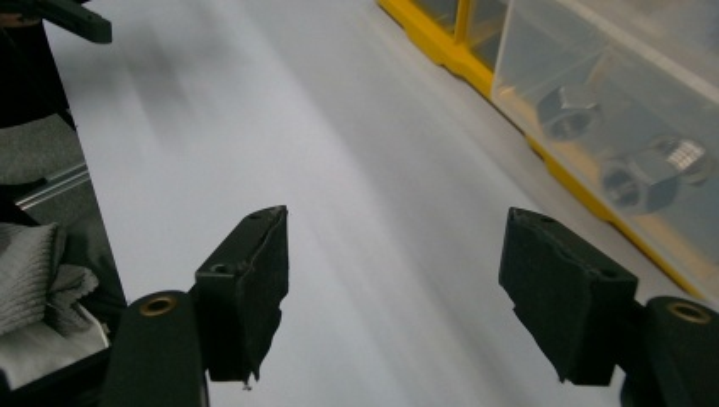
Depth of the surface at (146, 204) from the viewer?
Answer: About 0.302 m from the camera.
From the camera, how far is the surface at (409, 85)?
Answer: 0.334 m from the camera.
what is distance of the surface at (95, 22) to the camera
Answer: 0.273 m.
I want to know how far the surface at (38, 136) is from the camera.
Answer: Around 1.267 m.
